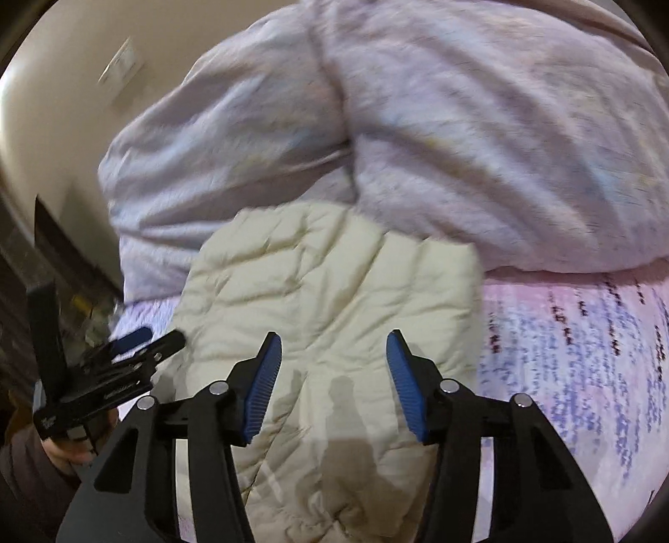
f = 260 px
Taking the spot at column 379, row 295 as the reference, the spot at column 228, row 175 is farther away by 127 mm.
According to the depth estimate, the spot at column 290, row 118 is 248 mm from the camera.
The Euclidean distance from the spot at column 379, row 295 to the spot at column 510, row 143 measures 154 mm.
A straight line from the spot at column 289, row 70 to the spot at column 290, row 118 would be 58 mm long.
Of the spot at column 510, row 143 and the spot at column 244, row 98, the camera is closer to the spot at column 510, row 143.
